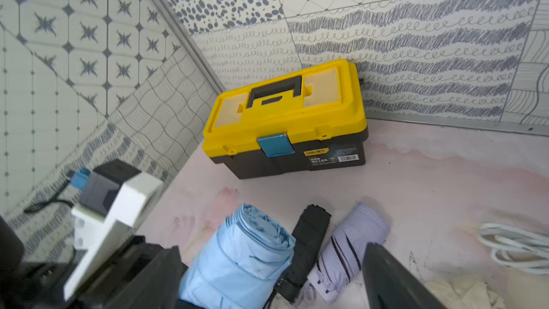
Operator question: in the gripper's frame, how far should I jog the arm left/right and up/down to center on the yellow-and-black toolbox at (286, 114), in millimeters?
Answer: 29 mm right and 103 mm down
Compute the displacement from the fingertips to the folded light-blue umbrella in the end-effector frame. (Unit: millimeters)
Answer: 24 mm left, 77 mm down and 50 mm forward
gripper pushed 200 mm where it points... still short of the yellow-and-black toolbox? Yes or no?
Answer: Yes
